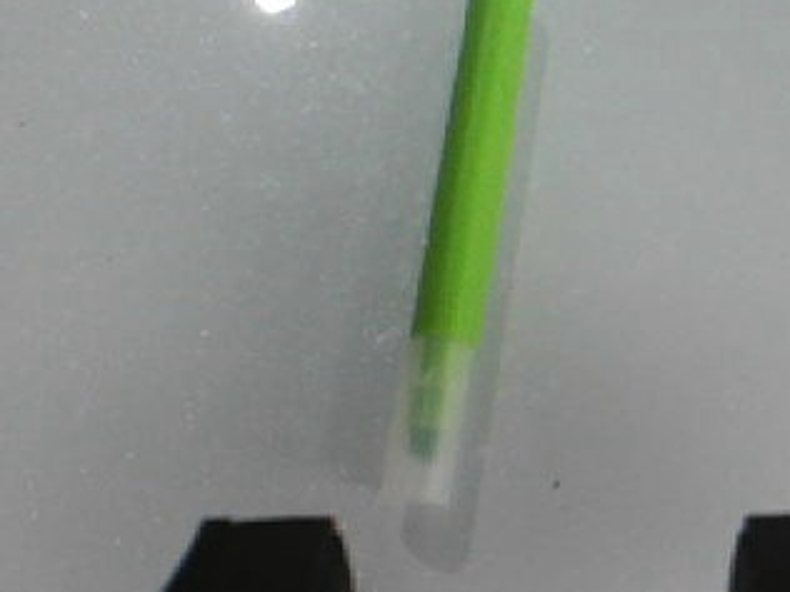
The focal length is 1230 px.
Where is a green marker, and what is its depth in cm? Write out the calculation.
Pixel: (473, 178)
Endpoints: (431, 223), (498, 234)
Size in the image = sqrt((498 - 431)^2 + (234 - 223)^2) = 68 px
Real size: about 1.5 cm
Depth = focal length * real size / size in the image = 1230 * 1.5 / 68 = 27.1 cm
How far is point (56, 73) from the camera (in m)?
0.306
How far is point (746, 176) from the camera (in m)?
0.296
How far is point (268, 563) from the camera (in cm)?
10.3
